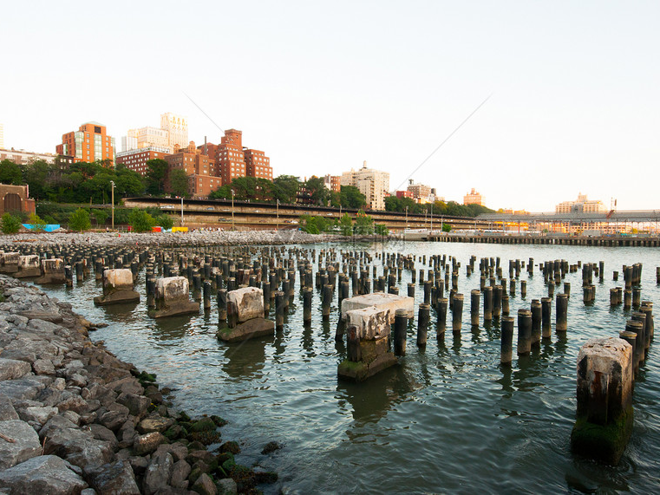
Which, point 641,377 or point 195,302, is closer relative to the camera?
point 641,377

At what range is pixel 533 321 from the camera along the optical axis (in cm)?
1315

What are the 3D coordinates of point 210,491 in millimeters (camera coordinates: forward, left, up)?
(5512, 1589, -3257)

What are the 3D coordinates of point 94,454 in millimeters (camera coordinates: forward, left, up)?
(5678, 3197, -2826)

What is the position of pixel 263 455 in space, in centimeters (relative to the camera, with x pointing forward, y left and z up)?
(721, 116, -364)

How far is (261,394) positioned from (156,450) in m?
3.91

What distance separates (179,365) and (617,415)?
1042cm

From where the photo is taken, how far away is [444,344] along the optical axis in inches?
547

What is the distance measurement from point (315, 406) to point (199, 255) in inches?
1485

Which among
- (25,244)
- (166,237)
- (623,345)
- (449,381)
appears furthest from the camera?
(166,237)

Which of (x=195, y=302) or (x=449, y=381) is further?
(x=195, y=302)

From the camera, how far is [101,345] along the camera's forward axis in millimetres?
13070

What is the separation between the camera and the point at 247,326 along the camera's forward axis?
14497 millimetres

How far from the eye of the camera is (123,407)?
759 centimetres

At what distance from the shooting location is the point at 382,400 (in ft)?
31.4

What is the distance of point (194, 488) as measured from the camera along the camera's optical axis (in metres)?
5.52

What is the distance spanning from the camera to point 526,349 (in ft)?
40.5

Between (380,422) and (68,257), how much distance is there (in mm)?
32088

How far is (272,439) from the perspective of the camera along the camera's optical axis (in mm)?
7774

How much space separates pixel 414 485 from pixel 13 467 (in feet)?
17.9

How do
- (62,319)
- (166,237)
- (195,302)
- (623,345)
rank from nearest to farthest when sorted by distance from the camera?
(623,345)
(62,319)
(195,302)
(166,237)

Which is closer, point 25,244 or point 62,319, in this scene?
point 62,319

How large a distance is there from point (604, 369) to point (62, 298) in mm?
23517
